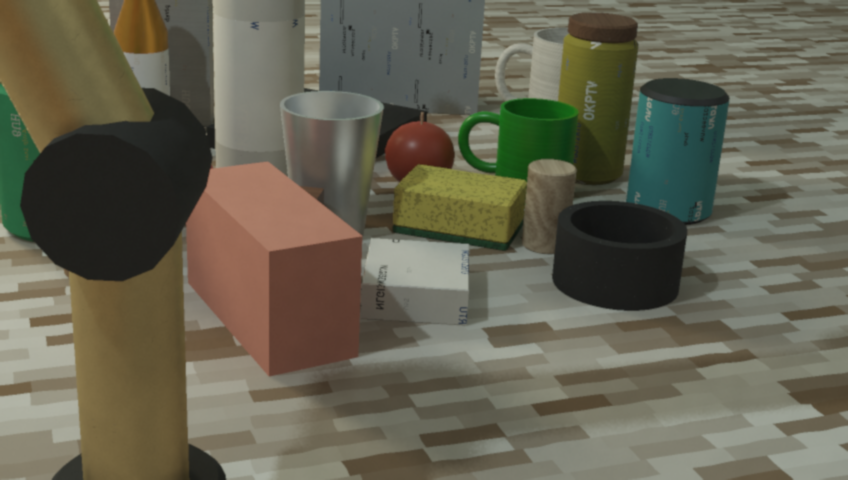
### How far does the camera sit from the jar near (599, 91) in centimetres?
about 104.2 centimeters

### how far past the mug near (524, 135) is the surface at (488, 18), depth-wise
(Unit: centimetres)
about 73.5 centimeters

### Using depth, how far is the mug near (524, 135) from the surface at (176, 207) in centimetres?
about 56.7 centimeters

### Please identify which of the box near (416, 282) and the surface at (559, 438) is nearest the camera.
the surface at (559, 438)

### Distance of the surface at (258, 373) from the lens in centimetres?
about 73.0 centimeters

### Depth estimate for the surface at (99, 130), please. (Unit: centimetres)
about 46.3 centimeters

### Tell me how far it is between the jar near (599, 91) and the surface at (488, 18). (Unit: centimetres)
about 72.3 centimeters

